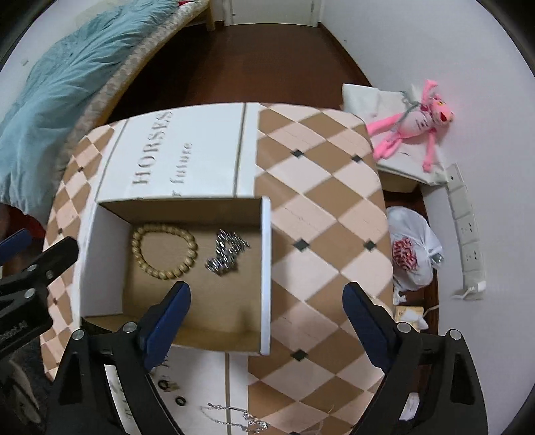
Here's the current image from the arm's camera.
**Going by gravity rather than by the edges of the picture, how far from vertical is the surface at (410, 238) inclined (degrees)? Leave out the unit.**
50

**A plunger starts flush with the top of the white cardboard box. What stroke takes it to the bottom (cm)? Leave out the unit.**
6.9

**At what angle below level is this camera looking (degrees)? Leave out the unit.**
70

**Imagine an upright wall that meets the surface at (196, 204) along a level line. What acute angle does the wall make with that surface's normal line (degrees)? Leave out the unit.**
87

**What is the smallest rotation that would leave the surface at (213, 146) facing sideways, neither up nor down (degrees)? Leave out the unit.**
90

